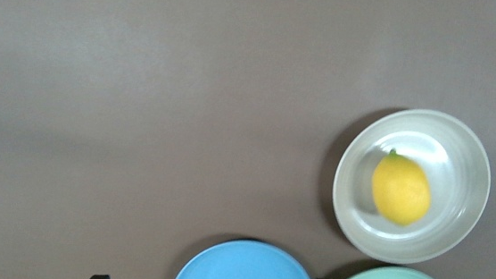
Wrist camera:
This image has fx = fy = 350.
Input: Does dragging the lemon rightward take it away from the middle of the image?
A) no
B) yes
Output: B) yes
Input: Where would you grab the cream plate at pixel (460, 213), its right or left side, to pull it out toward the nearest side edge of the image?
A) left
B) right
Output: B) right
